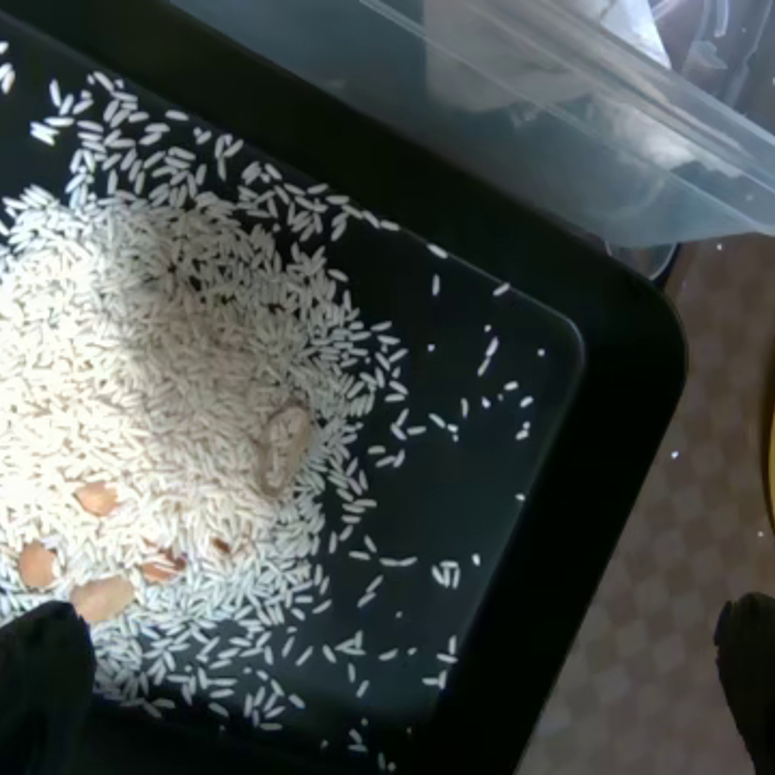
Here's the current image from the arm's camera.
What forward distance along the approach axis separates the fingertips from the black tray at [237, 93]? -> 13.1 centimetres
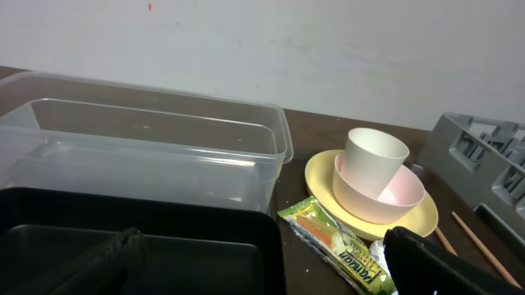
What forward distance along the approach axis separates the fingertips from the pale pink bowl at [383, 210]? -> 17.9 centimetres
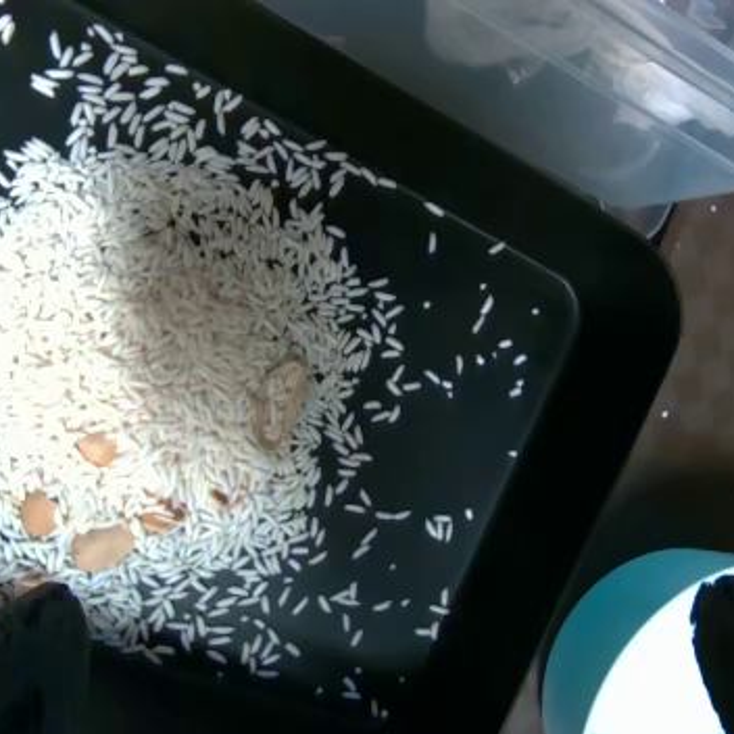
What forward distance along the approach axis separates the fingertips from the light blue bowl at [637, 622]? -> 8.9 centimetres
